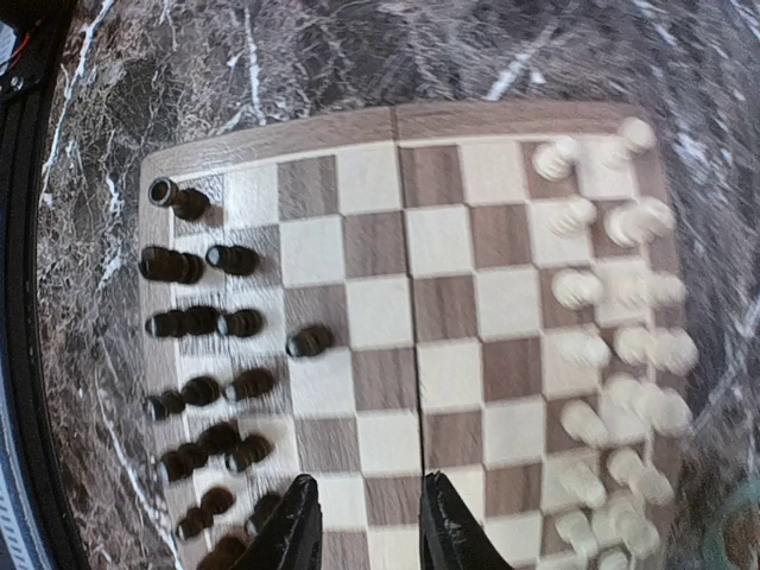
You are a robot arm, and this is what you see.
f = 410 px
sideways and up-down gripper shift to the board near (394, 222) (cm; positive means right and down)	[+1.1, -3.4]
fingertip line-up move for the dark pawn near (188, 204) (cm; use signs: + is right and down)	[-8.9, -4.4]
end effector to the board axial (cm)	11.5
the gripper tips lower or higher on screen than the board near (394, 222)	lower
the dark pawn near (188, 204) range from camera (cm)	18.3
